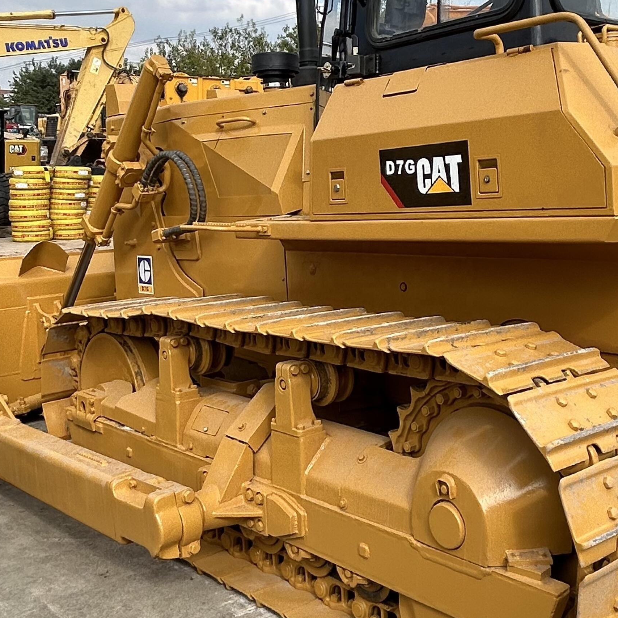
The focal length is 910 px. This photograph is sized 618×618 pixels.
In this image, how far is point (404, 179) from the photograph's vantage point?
3.34 m

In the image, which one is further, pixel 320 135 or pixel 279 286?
pixel 279 286

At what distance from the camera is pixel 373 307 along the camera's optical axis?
4.03m

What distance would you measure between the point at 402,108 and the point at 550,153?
2.46 feet

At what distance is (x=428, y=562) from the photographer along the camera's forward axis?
10.3ft

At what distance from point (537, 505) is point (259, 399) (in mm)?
1558

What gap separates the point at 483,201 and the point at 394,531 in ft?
3.95

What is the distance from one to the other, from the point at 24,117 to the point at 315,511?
25262 mm

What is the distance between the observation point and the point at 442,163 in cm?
320

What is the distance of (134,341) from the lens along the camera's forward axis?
5205 millimetres

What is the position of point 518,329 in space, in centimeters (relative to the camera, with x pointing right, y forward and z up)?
(74, 321, -7)

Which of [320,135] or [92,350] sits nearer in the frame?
[320,135]

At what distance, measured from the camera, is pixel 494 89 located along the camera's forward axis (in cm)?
306

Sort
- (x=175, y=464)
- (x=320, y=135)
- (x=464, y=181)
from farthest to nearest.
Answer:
1. (x=175, y=464)
2. (x=320, y=135)
3. (x=464, y=181)

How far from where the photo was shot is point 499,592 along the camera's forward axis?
289 cm

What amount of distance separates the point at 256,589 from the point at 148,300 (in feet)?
5.36

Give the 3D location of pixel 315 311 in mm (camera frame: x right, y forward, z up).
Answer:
(31, 3952, -8)

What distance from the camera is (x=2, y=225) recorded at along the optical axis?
21960mm

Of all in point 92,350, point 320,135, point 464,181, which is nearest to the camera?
point 464,181

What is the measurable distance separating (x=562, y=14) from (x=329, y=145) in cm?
117

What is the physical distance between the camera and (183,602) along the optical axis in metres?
4.09

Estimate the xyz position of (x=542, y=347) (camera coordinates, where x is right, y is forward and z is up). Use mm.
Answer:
(790, 3052, -129)
